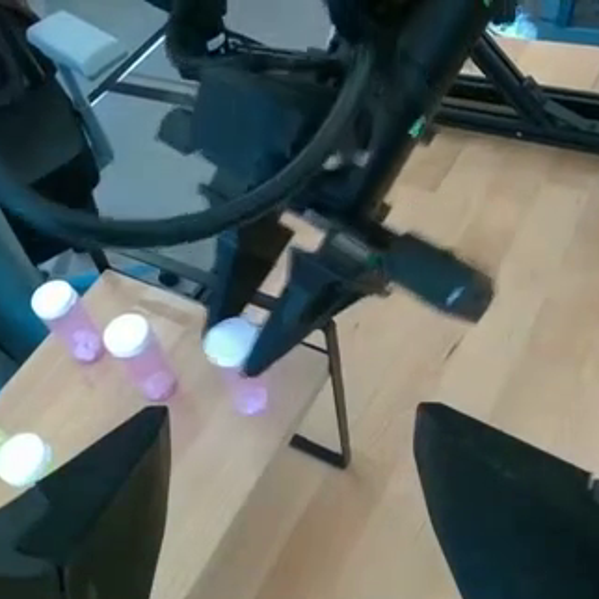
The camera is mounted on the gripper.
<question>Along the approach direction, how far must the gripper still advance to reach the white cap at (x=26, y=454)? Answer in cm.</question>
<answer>Around 17.0 cm</answer>
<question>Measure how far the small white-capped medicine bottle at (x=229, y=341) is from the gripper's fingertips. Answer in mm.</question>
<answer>Around 192 mm</answer>
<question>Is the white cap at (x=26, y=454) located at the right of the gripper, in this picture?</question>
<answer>No</answer>
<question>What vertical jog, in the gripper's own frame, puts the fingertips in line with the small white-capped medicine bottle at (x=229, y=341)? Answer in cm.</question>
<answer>5.6 cm down</answer>
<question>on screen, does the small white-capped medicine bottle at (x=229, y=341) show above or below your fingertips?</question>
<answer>Above</answer>
